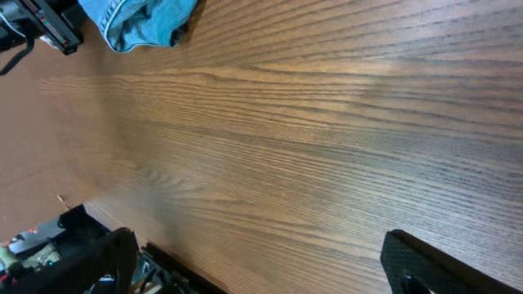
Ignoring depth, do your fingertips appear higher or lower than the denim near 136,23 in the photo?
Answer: Lower.
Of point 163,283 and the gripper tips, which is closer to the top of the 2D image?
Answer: The gripper tips.
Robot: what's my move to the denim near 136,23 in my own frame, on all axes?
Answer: Left by 13.7 cm, up by 7.4 cm, forward by 24.7 cm.
